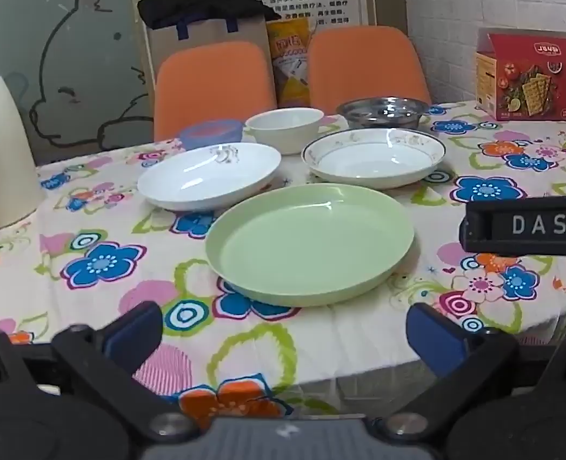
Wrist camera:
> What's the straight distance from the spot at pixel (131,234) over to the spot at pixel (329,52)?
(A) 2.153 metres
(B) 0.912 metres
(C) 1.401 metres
B
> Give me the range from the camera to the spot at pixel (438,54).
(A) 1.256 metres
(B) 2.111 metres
A
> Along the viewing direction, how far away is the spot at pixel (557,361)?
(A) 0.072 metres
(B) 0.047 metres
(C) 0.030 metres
A
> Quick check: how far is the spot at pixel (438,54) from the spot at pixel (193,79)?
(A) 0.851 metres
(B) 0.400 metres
A
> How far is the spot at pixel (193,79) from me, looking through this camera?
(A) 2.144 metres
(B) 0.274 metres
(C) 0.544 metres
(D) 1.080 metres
D
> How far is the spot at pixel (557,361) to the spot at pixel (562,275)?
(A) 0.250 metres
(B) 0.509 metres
A
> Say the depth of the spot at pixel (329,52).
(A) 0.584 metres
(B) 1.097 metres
B
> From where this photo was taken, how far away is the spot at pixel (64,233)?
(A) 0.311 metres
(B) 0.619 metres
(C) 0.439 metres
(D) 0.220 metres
C
